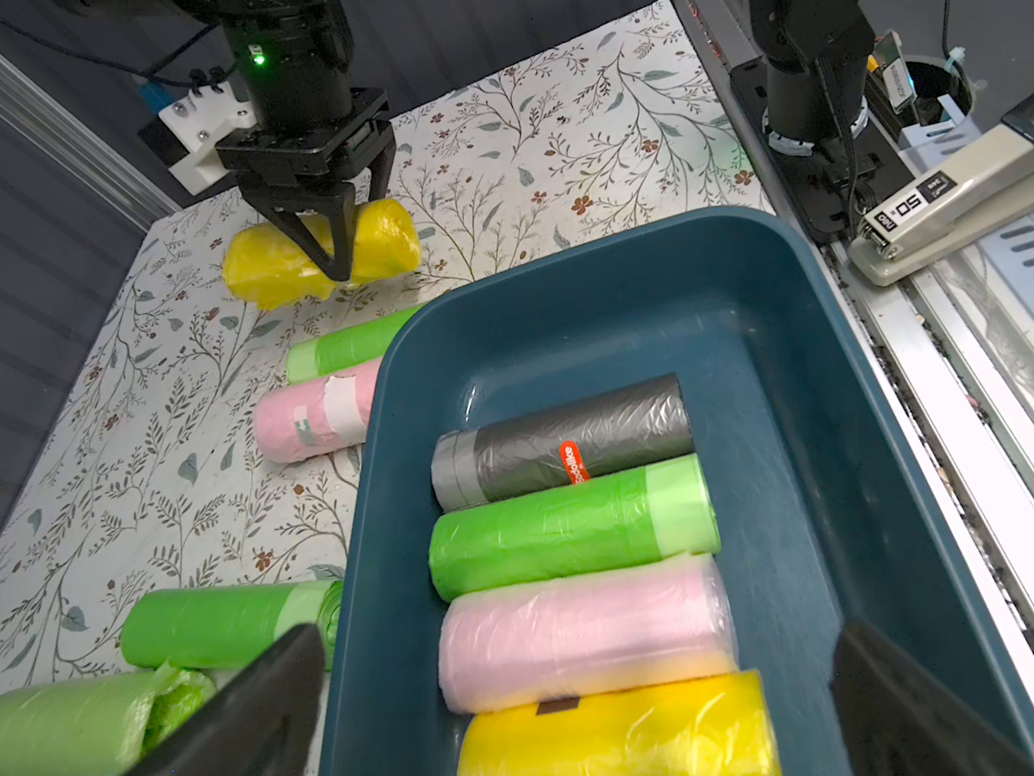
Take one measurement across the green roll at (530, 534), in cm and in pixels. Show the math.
Physical size ~ 14.5 cm
Edge pixels: (428, 553), (710, 502)
Size in the image = sqrt((710 - 428)**2 + (553 - 502)**2) = 287 px
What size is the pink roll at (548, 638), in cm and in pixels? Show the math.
Physical size ~ 12.9 cm
Edge pixels: (439, 656), (729, 610)
Size in the image = sqrt((729 - 439)**2 + (656 - 610)**2) = 294 px
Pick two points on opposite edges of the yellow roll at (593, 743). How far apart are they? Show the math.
Physical size ~ 12.7 cm
Edge pixels: (463, 743), (775, 743)
Size in the image = 775 - 463 = 312 px
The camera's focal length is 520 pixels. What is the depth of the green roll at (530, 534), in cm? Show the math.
Distance from the camera = focal length * physical size / size in the image = 520 * 14.5 / 287 = 26.3 cm
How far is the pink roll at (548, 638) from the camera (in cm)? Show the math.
Distance from the camera = focal length * physical size / size in the image = 520 * 12.9 / 294 = 22.8 cm
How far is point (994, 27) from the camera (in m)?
0.384
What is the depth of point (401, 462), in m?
0.293
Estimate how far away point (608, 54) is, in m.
0.534
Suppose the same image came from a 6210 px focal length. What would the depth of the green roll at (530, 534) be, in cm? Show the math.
Distance from the camera = focal length * physical size / size in the image = 6210 * 14.5 / 287 = 313.7 cm
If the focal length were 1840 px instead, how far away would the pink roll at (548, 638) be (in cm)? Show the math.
Distance from the camera = focal length * physical size / size in the image = 1840 * 12.9 / 294 = 80.7 cm
